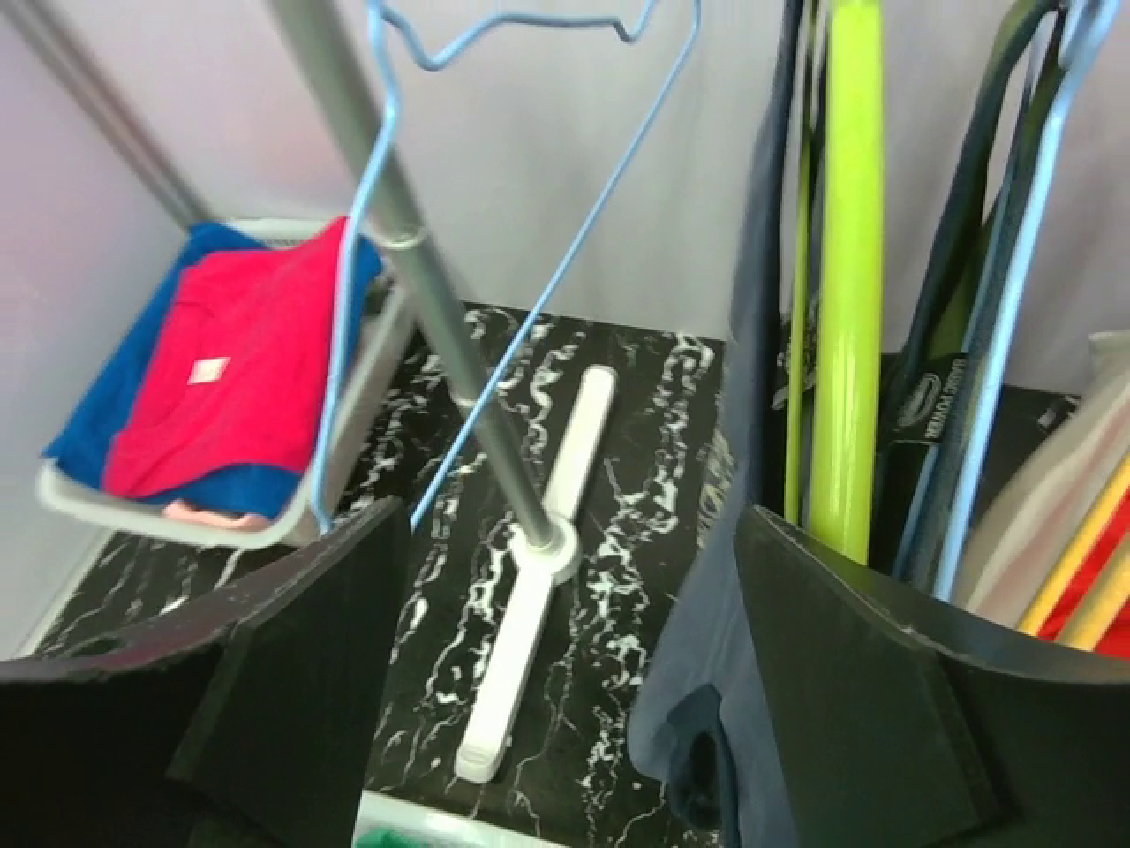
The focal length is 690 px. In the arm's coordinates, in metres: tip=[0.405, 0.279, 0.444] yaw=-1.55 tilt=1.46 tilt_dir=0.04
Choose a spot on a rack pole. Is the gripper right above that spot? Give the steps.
Rack pole: at (311, 27)
Spot straight below the gripper: (668, 780)
Gap right in the picture: about -0.071 m
Gap up in the picture: about 0.154 m
Picture right, in the arm's axes = (cos(yaw), sin(yaw)) = (cos(-1.55), sin(-1.55)) = (0.021, -1.000)
Picture up, in the arm's axes = (-sin(yaw), cos(yaw)) = (1.000, 0.021)
Move = gap right * picture right + gap up * picture up = -0.071 * (0.021, -1.000) + 0.154 * (1.000, 0.021) = (0.153, 0.074) m
Target = tip + move = (0.405, 0.279) + (0.153, 0.074) = (0.558, 0.353) m
Length of the move = sqrt(0.153^2 + 0.074^2) = 0.170 m
Lined up (within 0.02 m)? 0.170 >= 0.02, so no
